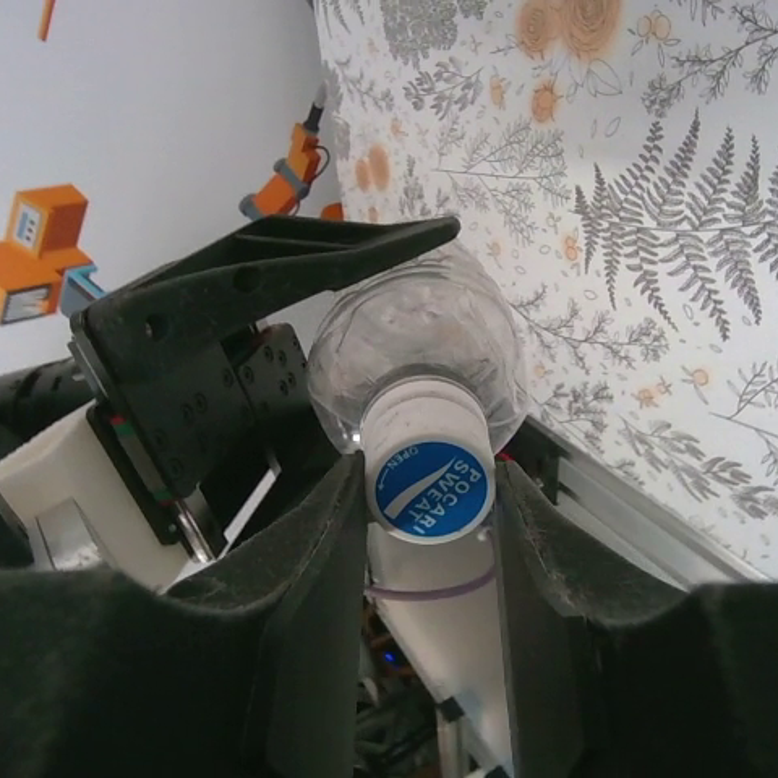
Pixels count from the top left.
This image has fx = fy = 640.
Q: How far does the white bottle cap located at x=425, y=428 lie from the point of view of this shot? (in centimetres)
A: 14 cm.
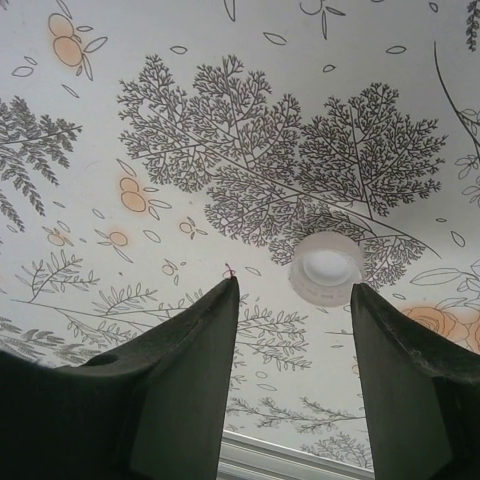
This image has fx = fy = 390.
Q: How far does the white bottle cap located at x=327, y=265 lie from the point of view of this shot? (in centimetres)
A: 17 cm.
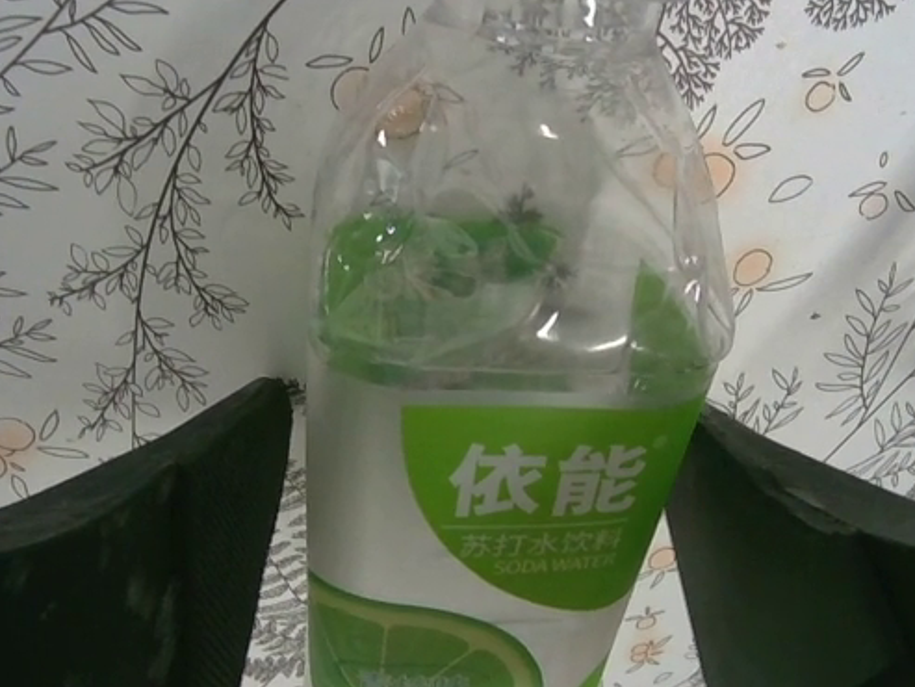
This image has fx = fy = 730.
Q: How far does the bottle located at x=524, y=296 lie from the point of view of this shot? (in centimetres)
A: 9 cm.
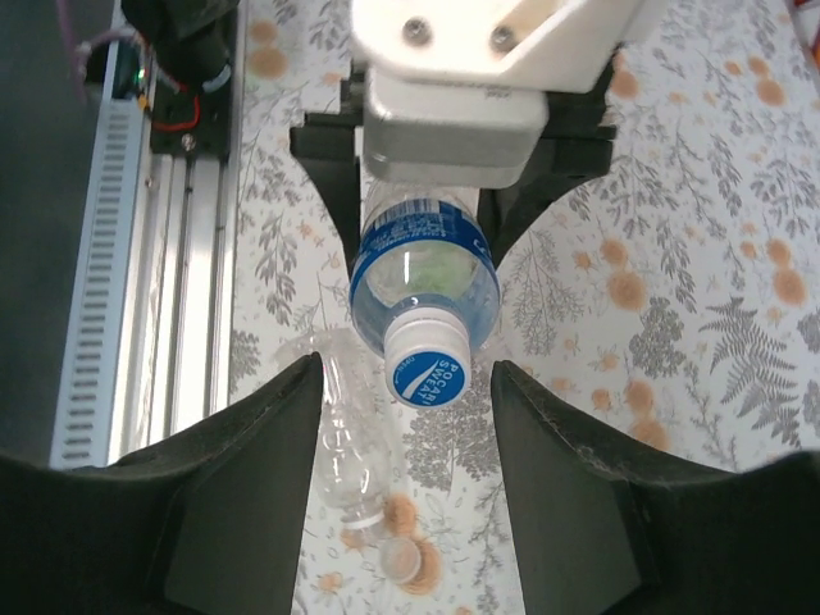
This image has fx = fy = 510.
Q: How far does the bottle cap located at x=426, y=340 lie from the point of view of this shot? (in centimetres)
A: 17 cm.
